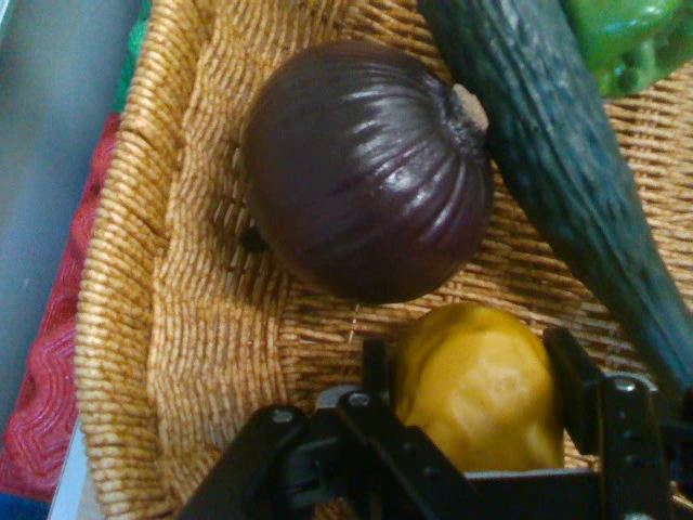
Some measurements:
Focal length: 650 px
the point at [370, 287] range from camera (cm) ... 18.6
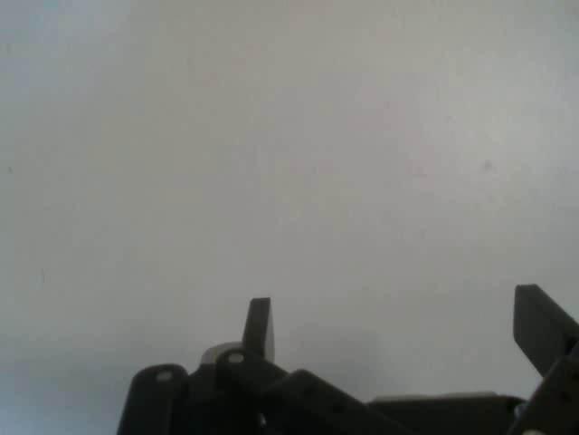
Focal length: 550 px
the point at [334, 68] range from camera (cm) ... 31.2
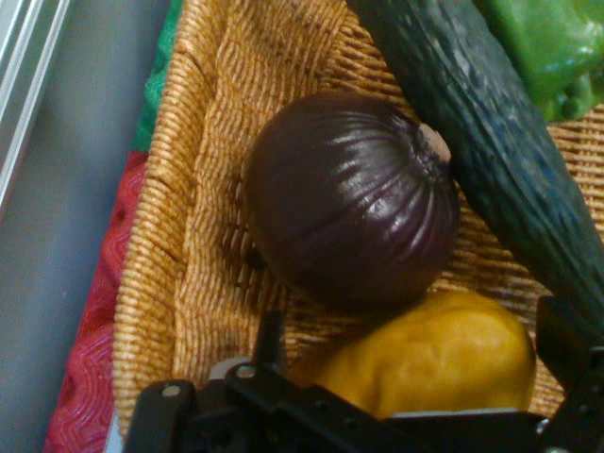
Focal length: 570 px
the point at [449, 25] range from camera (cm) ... 18.8
